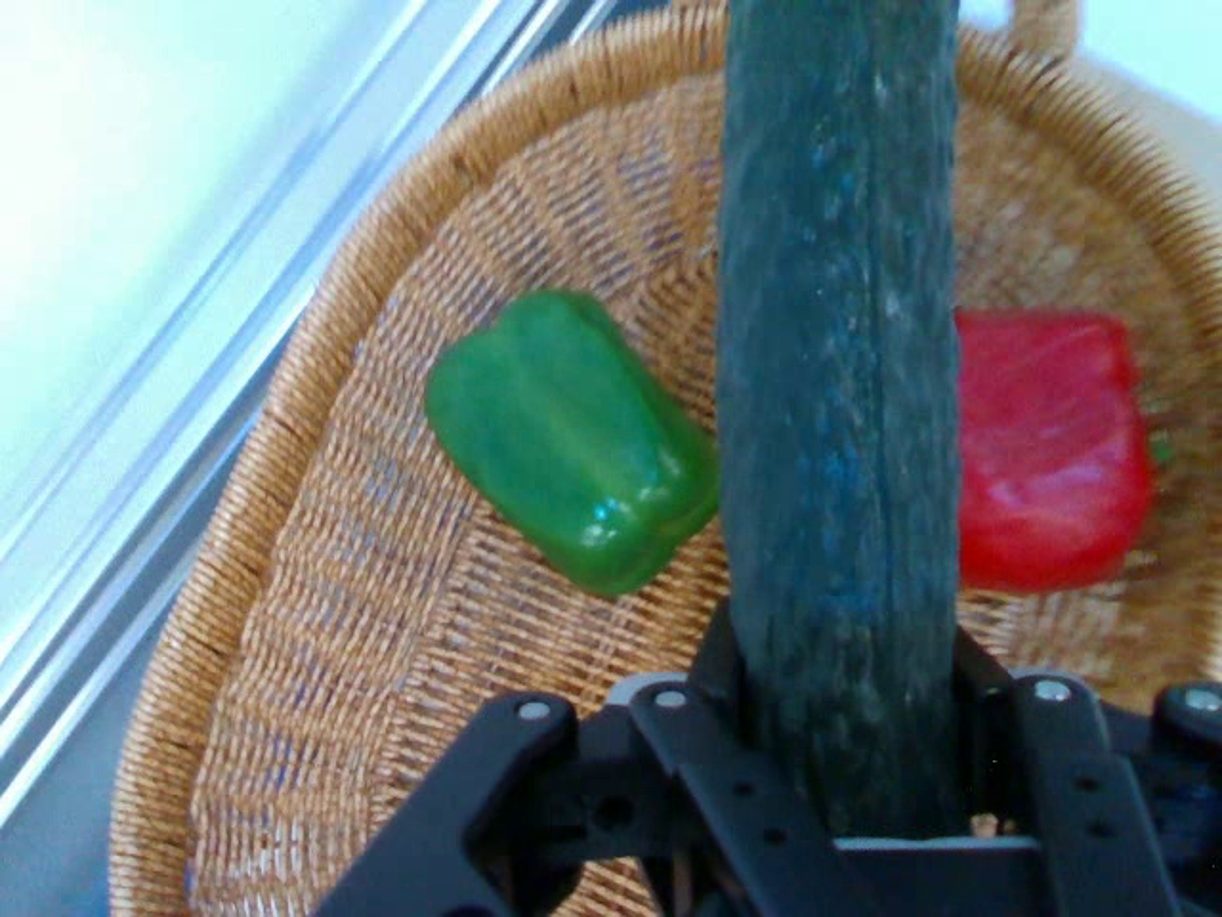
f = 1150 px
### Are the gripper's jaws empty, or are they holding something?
They are holding something, a long dark green cucumber.

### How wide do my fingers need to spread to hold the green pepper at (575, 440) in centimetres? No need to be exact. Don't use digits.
six centimetres

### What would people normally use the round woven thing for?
It is a basket, normally used for holding or carrying things such as fruit and vegetables.

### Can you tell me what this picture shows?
A black gripper holds a dark green cucumber over a round wicker basket containing a green bell pepper and a red bell pepper.

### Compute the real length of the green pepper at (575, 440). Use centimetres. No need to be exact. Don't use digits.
nine centimetres

